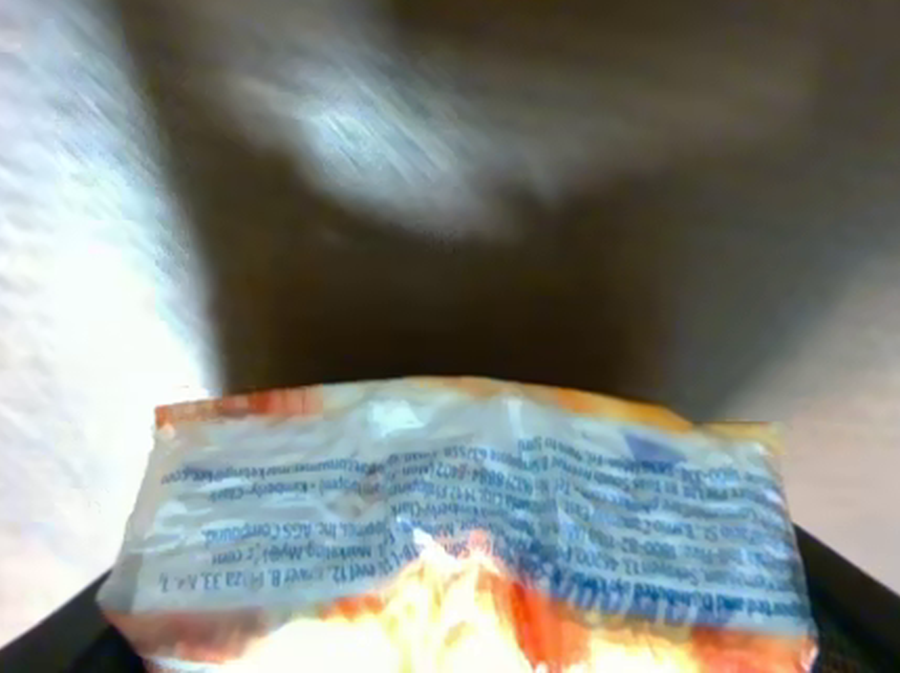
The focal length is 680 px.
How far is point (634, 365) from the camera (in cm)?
9.7
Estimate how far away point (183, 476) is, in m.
0.069
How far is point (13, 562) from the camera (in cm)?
12.4
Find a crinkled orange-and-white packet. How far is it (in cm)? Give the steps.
Location: (468, 516)
Edge pixels: (129, 525), (791, 525)
Span in pixels = 791 - 129 = 662 px
True span ≈ 6.6 cm
Depth = focal length * true span / span in pixels = 680 * 6.6 / 662 = 6.8 cm
